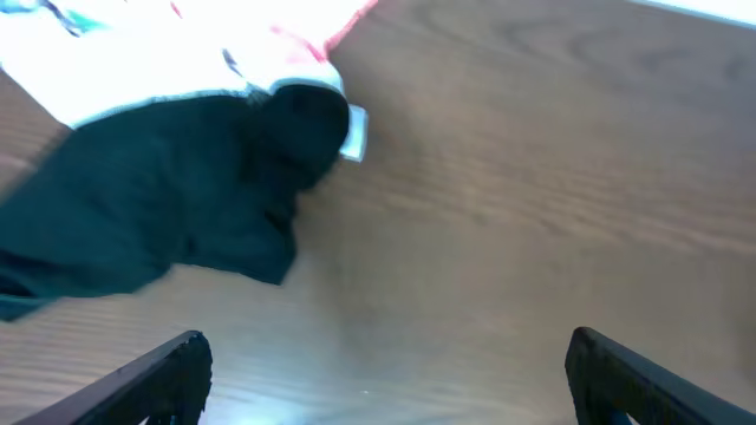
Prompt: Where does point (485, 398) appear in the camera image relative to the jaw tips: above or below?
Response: Below

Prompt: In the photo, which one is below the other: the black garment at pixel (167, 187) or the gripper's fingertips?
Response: The gripper's fingertips

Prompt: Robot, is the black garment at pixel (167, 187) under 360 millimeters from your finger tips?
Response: Yes

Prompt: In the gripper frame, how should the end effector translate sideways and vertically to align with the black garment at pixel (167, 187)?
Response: 169 millimeters left and 43 millimeters down

